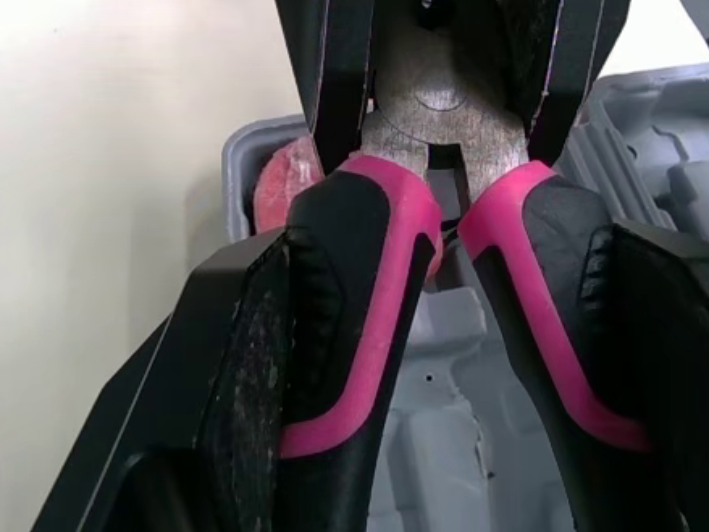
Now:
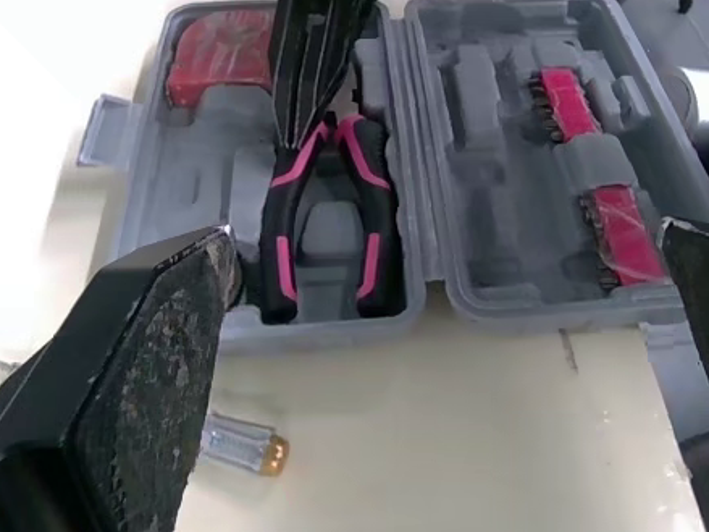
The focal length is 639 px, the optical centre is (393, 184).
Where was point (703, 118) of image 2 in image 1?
out of view
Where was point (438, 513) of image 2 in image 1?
out of view
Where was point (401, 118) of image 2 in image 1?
hidden
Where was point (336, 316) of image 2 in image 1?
out of view
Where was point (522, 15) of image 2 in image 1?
out of view
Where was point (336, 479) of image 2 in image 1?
out of view
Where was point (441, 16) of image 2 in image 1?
[630, 107]
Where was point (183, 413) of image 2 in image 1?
on the gripper
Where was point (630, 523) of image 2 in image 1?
out of view
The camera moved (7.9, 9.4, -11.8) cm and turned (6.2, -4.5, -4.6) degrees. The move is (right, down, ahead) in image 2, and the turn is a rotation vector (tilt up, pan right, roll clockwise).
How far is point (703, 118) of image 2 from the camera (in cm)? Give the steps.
Same point in image 1: out of view, so can't triangulate
Depth by eye ≈ 39.2 cm
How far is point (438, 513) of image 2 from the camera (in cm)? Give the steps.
Same point in image 1: out of view, so can't triangulate
Depth by eye ≈ 20.0 cm
